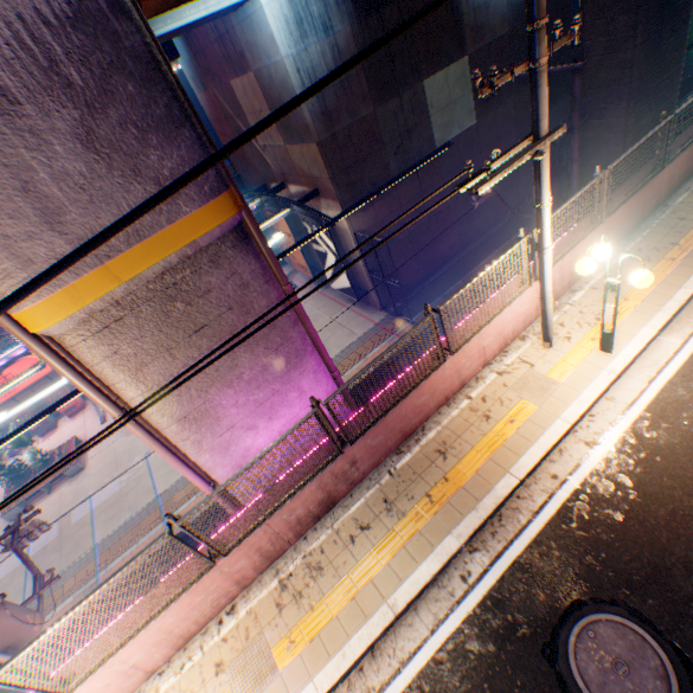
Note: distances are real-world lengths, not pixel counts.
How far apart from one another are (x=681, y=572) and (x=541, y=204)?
532cm

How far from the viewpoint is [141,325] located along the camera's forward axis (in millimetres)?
5483

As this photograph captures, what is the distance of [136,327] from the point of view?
5.46m

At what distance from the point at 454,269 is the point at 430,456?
648 inches

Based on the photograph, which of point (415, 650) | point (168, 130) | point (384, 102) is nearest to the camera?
point (168, 130)

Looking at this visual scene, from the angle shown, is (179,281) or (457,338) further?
(457,338)

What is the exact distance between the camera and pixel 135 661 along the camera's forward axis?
569 centimetres

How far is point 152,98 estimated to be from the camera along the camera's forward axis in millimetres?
4519

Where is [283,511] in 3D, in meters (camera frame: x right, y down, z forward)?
(-1.02, 2.68, 6.23)

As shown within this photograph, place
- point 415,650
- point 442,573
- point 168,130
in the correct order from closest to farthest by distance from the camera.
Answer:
1. point 168,130
2. point 415,650
3. point 442,573

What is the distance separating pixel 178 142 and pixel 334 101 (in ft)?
42.0

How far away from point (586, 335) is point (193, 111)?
26.6 ft

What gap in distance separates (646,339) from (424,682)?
22.4 ft

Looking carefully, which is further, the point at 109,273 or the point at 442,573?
the point at 442,573

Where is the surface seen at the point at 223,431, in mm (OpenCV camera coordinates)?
(-2250, 1554, 6965)

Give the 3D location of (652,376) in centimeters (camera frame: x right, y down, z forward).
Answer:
(550, 53, 680)

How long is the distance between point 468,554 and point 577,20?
7.54m

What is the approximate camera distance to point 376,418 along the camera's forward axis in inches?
260

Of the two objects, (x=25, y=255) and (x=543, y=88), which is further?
(x=543, y=88)

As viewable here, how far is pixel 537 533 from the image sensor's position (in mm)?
5716

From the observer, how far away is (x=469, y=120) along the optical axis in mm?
19361

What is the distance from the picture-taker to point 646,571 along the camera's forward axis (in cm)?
497

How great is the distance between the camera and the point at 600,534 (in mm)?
5429
